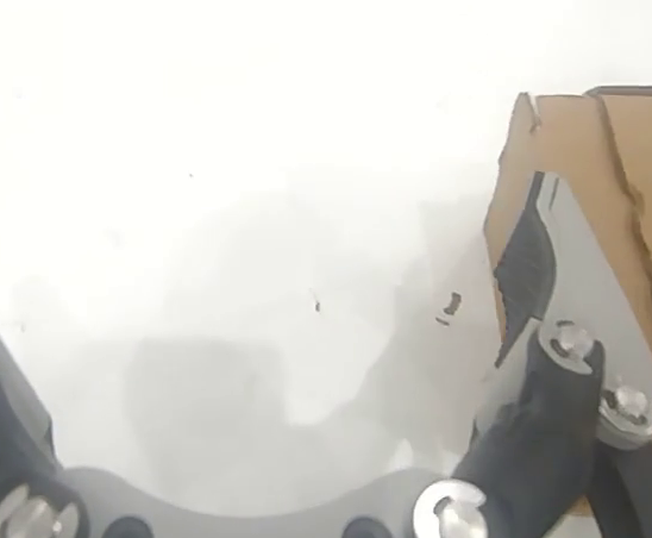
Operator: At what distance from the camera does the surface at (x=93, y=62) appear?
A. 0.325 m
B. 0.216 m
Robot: B
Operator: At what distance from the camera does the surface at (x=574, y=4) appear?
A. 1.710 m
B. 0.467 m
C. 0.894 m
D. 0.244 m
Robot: D
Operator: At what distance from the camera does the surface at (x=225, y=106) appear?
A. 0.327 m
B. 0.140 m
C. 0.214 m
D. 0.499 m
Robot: C
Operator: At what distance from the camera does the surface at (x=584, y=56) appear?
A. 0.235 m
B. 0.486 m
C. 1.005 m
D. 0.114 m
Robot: A
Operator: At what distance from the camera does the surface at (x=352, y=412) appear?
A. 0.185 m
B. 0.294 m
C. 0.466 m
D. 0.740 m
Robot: A
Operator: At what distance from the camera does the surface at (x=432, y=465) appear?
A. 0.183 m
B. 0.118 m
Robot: A
